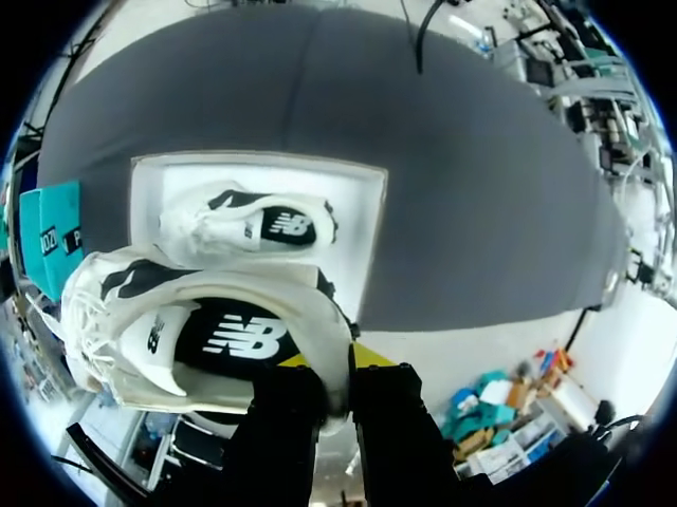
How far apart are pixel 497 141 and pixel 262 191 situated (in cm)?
49.1

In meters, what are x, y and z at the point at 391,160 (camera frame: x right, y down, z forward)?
(0.088, -0.168, 0.343)

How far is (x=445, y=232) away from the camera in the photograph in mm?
395

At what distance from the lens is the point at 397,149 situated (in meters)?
0.338

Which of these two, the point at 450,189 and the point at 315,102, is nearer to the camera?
the point at 315,102

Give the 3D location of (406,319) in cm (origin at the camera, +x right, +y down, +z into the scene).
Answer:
(14.1, 12.7, 44.5)

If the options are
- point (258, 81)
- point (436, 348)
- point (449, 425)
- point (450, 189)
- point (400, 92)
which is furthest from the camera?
point (449, 425)

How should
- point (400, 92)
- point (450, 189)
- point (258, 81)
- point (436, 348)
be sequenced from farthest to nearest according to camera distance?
point (436, 348) > point (450, 189) > point (400, 92) > point (258, 81)

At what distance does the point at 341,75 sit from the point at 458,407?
2615mm

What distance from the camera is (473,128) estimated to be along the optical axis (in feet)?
1.097

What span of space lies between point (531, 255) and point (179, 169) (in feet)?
2.753

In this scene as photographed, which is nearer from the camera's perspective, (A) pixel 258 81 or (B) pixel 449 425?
(A) pixel 258 81

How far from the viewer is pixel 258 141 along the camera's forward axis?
12.15 inches

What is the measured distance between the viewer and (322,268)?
0.377 m

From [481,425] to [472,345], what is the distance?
3.715ft

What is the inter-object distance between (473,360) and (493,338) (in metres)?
0.276

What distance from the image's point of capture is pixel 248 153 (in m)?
0.313

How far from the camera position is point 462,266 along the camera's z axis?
424mm

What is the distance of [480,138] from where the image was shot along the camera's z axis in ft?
1.123

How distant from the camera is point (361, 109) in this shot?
1.020 feet

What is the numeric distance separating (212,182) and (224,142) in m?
0.072

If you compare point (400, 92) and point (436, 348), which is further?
point (436, 348)

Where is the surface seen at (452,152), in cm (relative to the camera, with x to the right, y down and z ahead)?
(21.2, -20.1, 34.8)
